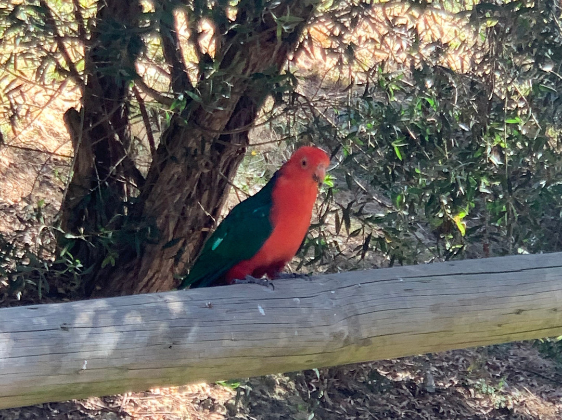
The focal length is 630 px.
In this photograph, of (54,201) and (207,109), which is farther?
(54,201)

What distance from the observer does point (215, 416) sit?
427 centimetres

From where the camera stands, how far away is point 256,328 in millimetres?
1973

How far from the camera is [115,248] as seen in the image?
3.75 metres

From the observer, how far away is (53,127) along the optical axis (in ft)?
18.6

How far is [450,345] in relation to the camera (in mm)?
2309

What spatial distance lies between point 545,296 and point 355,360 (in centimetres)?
80

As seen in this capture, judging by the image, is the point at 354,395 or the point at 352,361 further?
the point at 354,395

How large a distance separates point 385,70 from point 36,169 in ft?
9.59

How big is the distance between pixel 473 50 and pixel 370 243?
1541 millimetres

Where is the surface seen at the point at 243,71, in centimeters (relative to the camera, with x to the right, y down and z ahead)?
(-19, -70, 320)

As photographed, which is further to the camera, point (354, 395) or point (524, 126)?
point (354, 395)

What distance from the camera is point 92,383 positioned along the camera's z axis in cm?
176

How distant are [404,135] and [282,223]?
2.87 ft

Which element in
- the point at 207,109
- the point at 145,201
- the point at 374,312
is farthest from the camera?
the point at 145,201

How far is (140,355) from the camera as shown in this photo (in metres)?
1.79

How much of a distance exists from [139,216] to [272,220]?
100 centimetres

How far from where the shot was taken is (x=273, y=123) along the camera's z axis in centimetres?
410

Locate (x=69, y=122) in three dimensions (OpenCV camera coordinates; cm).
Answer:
(-120, -50, 362)

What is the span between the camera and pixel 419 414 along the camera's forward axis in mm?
4734

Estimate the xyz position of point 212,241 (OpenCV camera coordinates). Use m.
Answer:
(-0.34, 0.16, 3.14)

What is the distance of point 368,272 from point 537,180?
1.54 m

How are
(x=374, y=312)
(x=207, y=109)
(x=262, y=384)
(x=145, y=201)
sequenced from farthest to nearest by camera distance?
(x=262, y=384)
(x=145, y=201)
(x=207, y=109)
(x=374, y=312)
